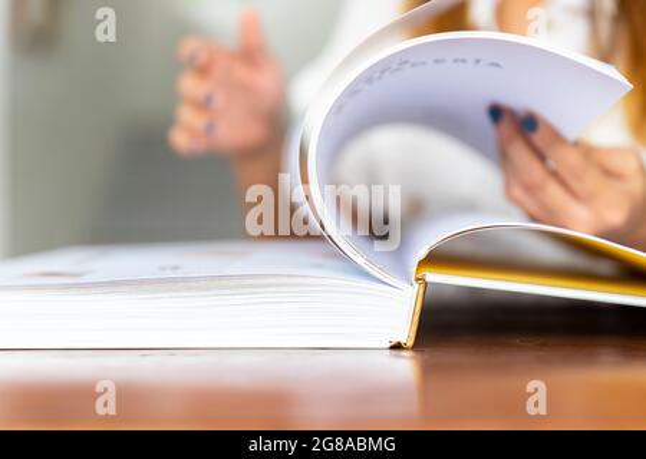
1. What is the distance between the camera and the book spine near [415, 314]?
From the lens, the book spine near [415, 314] is about 17.2in away.
